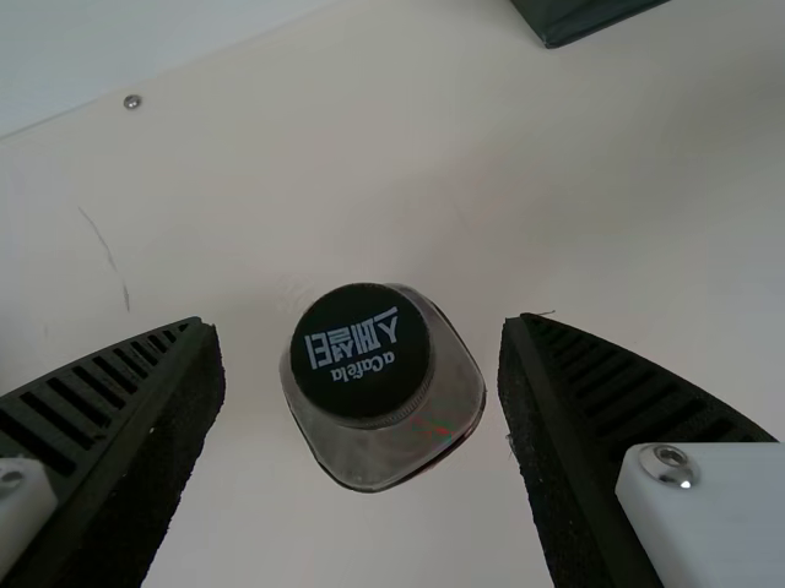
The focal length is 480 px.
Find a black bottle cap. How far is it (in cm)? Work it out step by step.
Location: (361, 343)
Opposite edges: (291, 351), (429, 351)
Size in the image = 429 - 291 = 138 px
Real size ~ 3.8 cm
Distance from the camera = focal length * real size / size in the image = 480 * 3.8 / 138 = 13.2 cm
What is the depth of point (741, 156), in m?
0.322
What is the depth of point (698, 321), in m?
0.286
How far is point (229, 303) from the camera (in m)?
0.318
